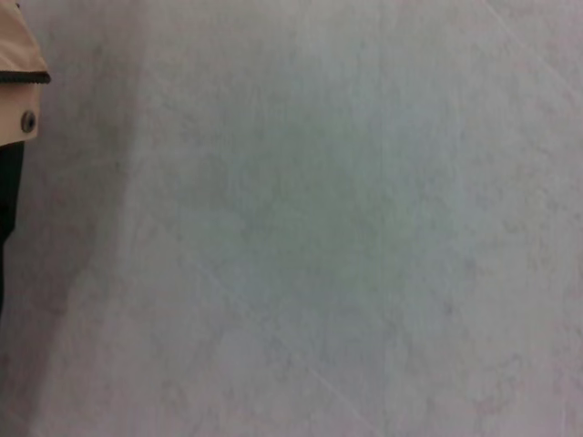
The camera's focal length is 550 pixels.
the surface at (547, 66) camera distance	0.537 metres
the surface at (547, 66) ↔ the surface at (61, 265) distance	0.488 metres
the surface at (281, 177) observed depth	0.510 metres
